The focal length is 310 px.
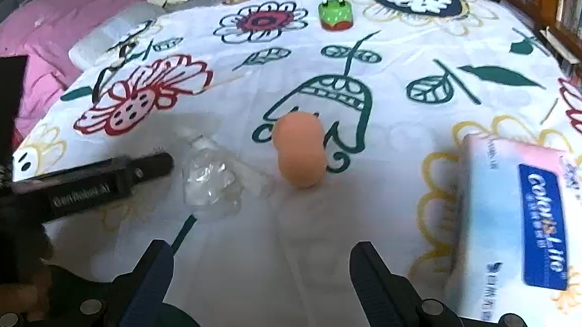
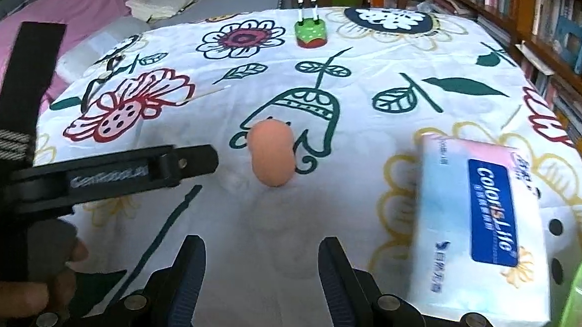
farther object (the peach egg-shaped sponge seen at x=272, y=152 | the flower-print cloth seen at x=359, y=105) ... flower-print cloth
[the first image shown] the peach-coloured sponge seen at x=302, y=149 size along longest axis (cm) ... 5.5
